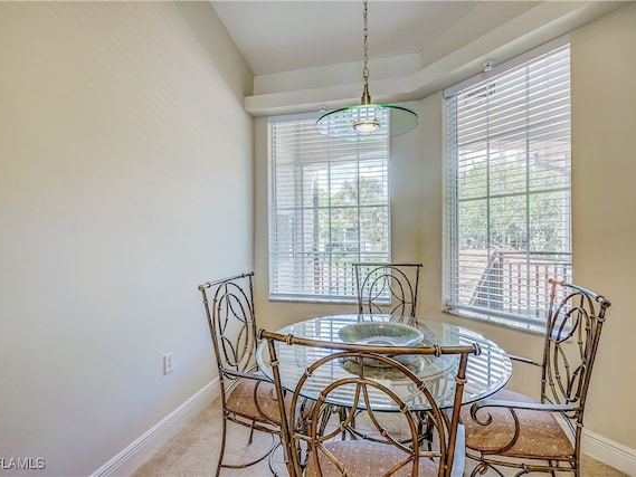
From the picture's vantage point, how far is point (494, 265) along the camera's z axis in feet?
7.37

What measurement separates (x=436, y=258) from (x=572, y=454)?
59.8 inches

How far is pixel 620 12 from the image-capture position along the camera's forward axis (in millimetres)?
1621

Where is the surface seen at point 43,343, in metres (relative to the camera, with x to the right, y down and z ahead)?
(-1.13, 0.43, 1.31)

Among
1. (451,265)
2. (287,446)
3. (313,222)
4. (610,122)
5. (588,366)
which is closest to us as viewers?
(287,446)

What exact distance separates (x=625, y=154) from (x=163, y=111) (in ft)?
8.69

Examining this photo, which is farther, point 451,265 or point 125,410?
point 451,265

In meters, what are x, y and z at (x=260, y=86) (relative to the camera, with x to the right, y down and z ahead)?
(-0.55, -1.49, 3.06)

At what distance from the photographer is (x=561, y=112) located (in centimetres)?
188

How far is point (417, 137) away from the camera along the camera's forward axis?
265 cm

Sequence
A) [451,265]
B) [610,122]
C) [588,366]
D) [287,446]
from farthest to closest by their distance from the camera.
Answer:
1. [451,265]
2. [610,122]
3. [588,366]
4. [287,446]

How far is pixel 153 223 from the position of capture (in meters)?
1.89

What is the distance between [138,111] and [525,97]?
7.97 feet

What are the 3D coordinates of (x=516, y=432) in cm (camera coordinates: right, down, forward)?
(78, 76, 120)

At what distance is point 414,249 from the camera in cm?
270

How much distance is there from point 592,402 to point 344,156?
96.5 inches

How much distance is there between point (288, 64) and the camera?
2901 millimetres

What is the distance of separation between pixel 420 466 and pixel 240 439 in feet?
4.12

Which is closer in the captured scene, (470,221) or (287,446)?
(287,446)

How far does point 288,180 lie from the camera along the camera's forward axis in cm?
306

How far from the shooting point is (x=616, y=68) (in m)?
1.65

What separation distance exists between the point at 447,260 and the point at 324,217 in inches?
45.6
